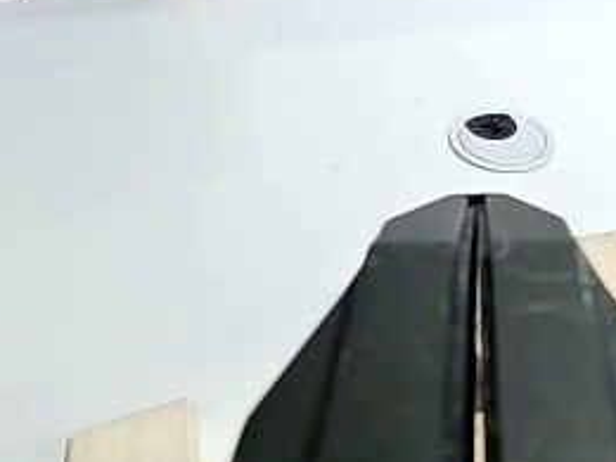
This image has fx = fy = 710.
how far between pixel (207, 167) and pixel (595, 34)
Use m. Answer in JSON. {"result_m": 0.281}
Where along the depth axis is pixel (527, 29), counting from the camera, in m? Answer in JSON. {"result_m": 0.469}
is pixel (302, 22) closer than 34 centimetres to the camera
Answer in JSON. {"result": false}
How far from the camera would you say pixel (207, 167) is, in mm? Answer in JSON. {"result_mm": 370}
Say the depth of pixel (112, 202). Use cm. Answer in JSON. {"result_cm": 35.2}
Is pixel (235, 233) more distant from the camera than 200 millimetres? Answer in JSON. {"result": true}
